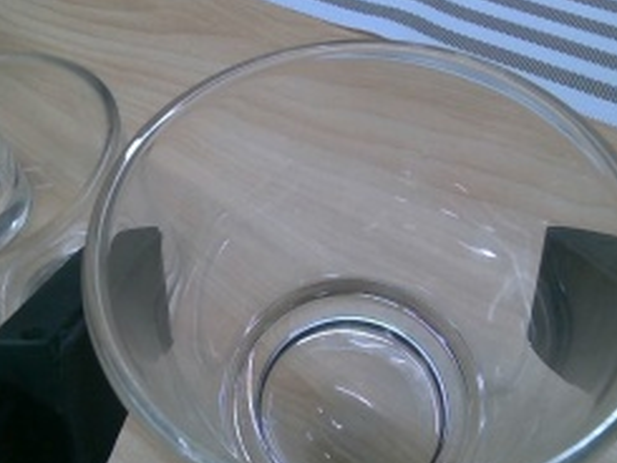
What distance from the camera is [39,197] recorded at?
220 millimetres

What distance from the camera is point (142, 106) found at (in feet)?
0.839

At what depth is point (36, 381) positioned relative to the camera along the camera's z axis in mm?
65

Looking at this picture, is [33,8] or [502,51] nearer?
[502,51]

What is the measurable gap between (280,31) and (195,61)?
0.048 metres

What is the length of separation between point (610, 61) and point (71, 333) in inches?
10.88

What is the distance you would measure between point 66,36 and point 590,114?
0.266 metres

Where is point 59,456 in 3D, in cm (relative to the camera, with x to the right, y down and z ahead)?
(-3.1, 2.8, 6.8)

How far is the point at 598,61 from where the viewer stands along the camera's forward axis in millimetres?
261

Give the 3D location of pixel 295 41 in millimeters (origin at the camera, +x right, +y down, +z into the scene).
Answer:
(-7, -98, 279)

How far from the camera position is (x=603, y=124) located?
238mm

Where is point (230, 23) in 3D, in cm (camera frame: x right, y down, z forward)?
(-4.2, -11.1, 29.0)

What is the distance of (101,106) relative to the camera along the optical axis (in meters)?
0.135

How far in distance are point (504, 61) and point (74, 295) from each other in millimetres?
246

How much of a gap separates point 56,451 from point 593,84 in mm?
264

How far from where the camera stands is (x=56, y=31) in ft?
0.963

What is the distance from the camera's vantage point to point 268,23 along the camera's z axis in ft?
0.946

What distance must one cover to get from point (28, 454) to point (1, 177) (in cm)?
18.8

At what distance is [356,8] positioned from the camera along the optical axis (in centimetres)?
29.3
